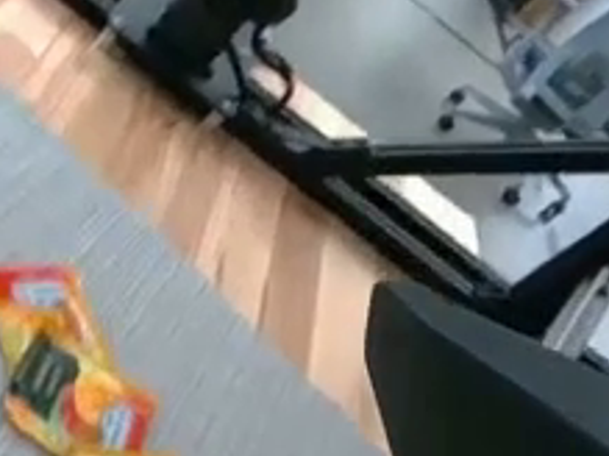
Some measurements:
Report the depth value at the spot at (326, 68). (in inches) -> 135 in
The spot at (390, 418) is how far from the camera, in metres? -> 0.11 m
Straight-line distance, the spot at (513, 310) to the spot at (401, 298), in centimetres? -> 72 cm
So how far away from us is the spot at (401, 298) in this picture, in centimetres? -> 10 cm
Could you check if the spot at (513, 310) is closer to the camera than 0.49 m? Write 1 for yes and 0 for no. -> 0
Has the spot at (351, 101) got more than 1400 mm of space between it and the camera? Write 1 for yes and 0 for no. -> 1
